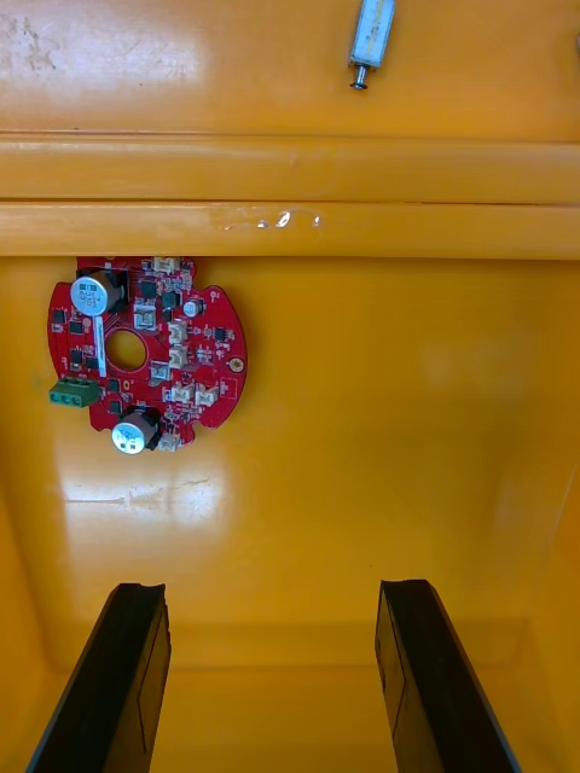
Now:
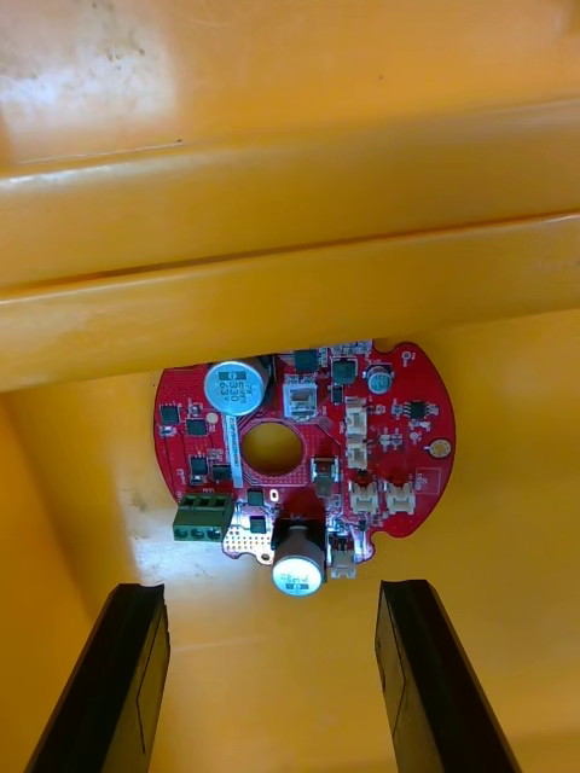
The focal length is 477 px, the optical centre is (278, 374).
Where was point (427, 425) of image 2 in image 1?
[227, 346]
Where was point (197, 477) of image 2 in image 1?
[75, 365]
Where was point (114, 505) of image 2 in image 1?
[18, 379]
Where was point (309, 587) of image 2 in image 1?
[136, 448]
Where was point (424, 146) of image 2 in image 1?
[138, 155]
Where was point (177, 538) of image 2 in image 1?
[51, 401]
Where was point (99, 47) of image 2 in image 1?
[26, 60]
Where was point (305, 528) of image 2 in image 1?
[144, 411]
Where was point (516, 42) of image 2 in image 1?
[302, 94]
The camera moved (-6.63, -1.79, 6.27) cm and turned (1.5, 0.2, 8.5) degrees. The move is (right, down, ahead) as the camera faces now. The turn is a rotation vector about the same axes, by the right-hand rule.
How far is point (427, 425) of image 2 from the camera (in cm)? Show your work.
Same point in image 1: (227, 346)
Lens distortion: small
With the camera's turn undone = (227, 346) rotated by (-1.5, -0.2, -8.5) degrees = (223, 366)
Shift in x = 223 - 427 = -204 px
Pixels from centre = 223 - 278 = -55 px
Depth = (focal length * move right - pixels from centre * move ahead) / shift = (477 * (-6.63) - (-55) * 6.27) / (-204) = (-3162.51 - (-344.85)) / (-204) = -2817.66 / (-204) = 13.8 cm
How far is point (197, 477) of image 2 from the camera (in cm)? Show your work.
Same point in image 1: (75, 365)
Lens distortion: small
With the camera's turn undone = (75, 365) rotated by (-1.5, -0.2, -8.5) degrees = (75, 408)
Shift in x = 75 - 197 = -122 px
Pixels from centre = 75 - 278 = -203 px
Depth = (focal length * move right - pixels from centre * move ahead) / shift = (477 * (-6.63) - (-203) * 6.27) / (-122) = (-3162.51 - (-1272.81)) / (-122) = -1889.7 / (-122) = 15.5 cm
